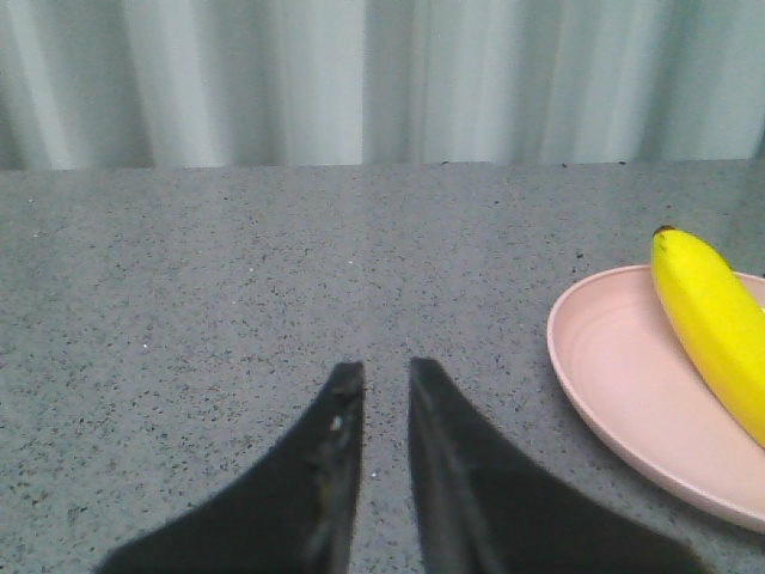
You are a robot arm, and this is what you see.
[request] Choose right or left: where are the gripper jaws relative to the plate @ (616, 372) in the photo?
A: right
B: left
[reply] B
[request] Does going left move the gripper away from the banana @ (716, 321)?
A: Yes
B: No
[reply] A
[request] Would a 400 mm advance of the gripper leave its fingertips short of the spot where they're even with the banana @ (716, 321)?
A: No
B: Yes
[reply] A
